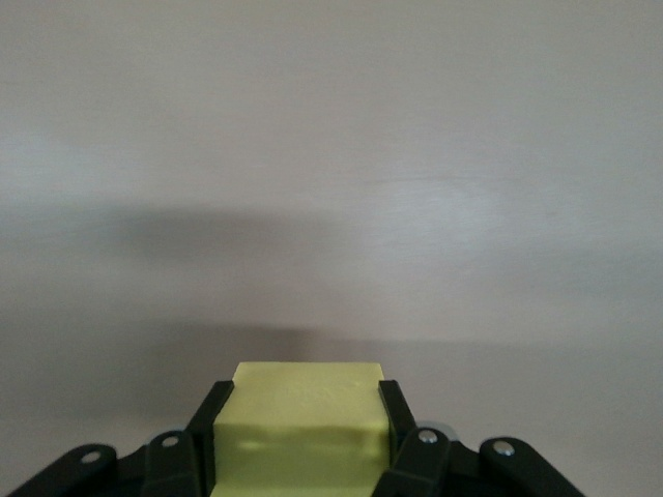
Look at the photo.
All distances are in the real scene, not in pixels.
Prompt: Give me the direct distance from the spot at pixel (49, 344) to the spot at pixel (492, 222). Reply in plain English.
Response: Straight-line distance, the spot at pixel (49, 344) to the spot at pixel (492, 222): 284 millimeters.

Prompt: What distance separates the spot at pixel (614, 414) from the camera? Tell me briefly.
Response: The spot at pixel (614, 414) sits 262 millimeters from the camera.

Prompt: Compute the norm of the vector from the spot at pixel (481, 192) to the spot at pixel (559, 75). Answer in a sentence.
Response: The distance from the spot at pixel (481, 192) to the spot at pixel (559, 75) is 88 millimeters.

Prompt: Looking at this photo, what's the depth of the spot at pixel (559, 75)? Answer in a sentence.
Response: In this image, the depth of the spot at pixel (559, 75) is roughly 249 millimeters.

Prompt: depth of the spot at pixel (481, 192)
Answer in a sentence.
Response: The estimated depth of the spot at pixel (481, 192) from the camera is 251 millimeters.

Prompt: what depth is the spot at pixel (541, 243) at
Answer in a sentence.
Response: The camera sees the spot at pixel (541, 243) at a depth of 254 millimeters.

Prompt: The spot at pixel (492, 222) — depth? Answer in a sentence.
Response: The spot at pixel (492, 222) appears at a camera distance of 252 millimeters.

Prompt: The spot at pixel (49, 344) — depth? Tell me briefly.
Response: The depth at the spot at pixel (49, 344) is 243 millimeters.

